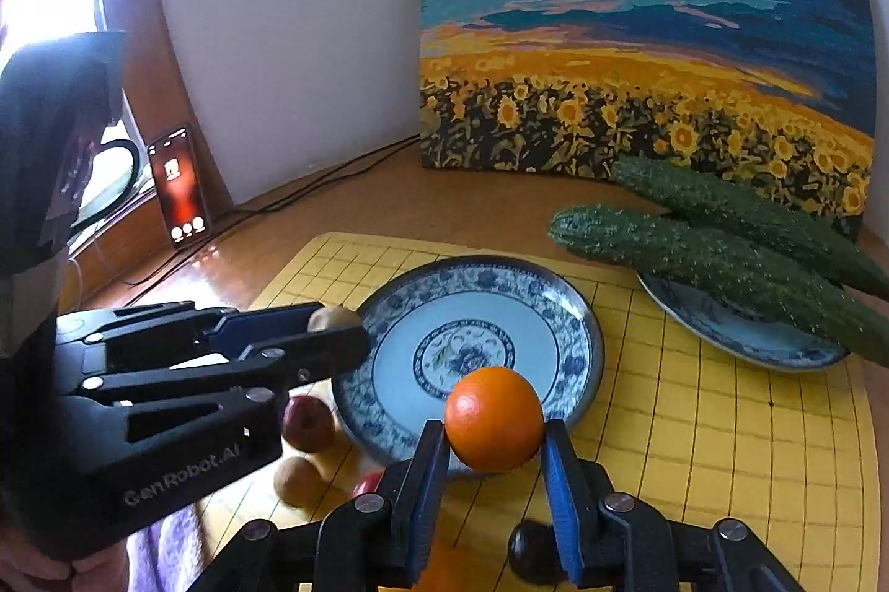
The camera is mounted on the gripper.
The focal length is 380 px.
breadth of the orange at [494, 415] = 3 cm.
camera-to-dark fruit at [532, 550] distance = 12 cm.
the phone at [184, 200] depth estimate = 35 cm.
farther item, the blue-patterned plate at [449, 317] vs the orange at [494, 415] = The blue-patterned plate.
